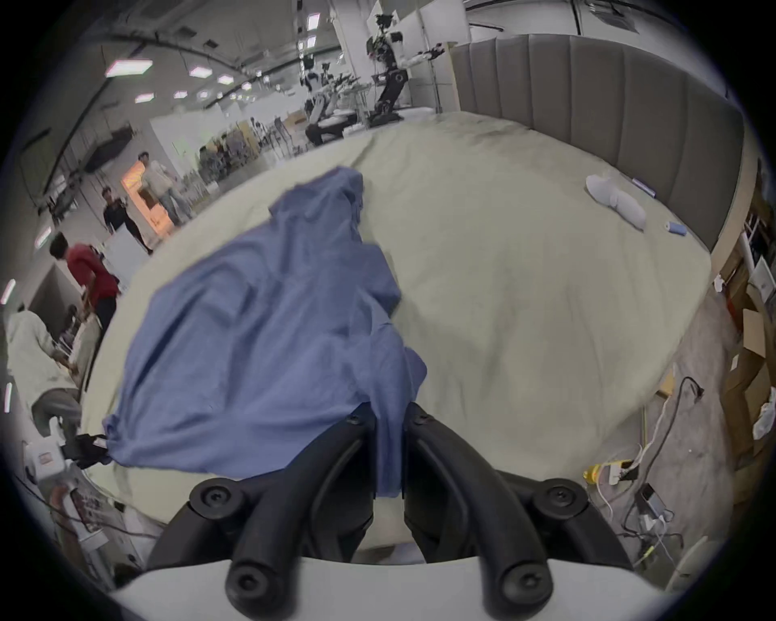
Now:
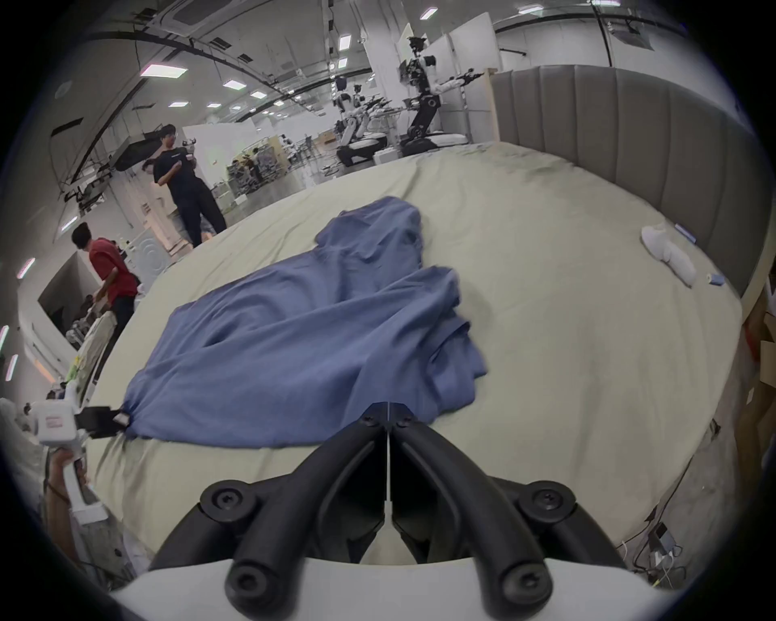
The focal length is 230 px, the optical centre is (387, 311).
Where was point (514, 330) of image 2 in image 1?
[428, 264]
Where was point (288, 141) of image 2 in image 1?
[258, 124]
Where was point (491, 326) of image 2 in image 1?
[407, 262]
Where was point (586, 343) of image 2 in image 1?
[502, 271]
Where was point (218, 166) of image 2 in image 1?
[187, 156]
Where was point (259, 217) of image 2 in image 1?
[225, 200]
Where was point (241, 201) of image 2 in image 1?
[212, 189]
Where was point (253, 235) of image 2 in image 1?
[220, 217]
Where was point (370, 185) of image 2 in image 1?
[327, 158]
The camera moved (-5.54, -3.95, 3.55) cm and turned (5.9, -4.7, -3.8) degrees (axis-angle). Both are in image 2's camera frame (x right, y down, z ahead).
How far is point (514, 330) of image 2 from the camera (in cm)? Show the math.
In image 1: (428, 264)
Lens distortion: too large to triangulate
Estimated depth ≈ 19.4 cm
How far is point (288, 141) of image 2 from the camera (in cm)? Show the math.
In image 1: (258, 124)
Lens distortion: too large to triangulate
Estimated depth ≈ 485.0 cm
